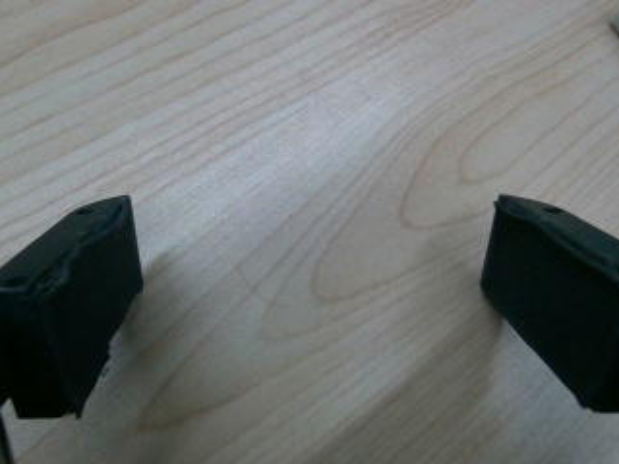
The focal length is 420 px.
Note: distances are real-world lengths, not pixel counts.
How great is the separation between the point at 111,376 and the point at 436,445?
2.84 inches

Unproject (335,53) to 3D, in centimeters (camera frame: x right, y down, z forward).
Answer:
(0.8, -5.6, 13.2)

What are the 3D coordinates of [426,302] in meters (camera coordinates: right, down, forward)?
(0.028, 0.017, 0.103)

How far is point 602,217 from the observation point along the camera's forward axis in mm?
115

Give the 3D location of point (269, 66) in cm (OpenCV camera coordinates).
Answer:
(-1.2, -5.1, 12.8)

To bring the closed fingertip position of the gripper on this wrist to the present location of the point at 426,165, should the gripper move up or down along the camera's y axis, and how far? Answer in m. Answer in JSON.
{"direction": "up", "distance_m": 0.021}

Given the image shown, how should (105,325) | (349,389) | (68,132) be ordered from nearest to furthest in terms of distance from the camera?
(105,325)
(349,389)
(68,132)

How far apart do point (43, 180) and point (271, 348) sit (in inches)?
2.96

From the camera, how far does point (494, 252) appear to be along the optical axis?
0.092 meters

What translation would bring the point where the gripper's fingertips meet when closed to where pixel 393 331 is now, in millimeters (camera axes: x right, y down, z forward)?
(16, 21, -13)

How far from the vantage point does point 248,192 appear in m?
0.111

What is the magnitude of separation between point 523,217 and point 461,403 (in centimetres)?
4.3

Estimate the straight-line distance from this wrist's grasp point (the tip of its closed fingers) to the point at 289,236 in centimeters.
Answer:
1.0

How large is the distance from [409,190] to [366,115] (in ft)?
0.087

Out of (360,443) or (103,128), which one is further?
(103,128)

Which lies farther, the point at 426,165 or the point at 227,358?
the point at 426,165

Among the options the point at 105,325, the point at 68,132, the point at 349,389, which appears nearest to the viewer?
the point at 105,325

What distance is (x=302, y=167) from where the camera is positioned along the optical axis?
11.5cm

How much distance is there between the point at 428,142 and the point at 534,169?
30 mm

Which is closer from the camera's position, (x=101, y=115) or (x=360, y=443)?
(x=360, y=443)

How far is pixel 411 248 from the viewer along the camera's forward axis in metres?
0.108

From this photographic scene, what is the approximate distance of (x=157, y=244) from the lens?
0.103 m

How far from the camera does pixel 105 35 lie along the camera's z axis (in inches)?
5.06

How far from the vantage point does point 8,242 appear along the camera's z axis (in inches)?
3.95

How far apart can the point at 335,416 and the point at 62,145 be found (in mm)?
100

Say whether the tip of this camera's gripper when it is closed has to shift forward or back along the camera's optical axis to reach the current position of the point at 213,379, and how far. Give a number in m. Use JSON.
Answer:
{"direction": "back", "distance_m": 0.020}

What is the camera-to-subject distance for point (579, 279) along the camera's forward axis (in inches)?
2.78
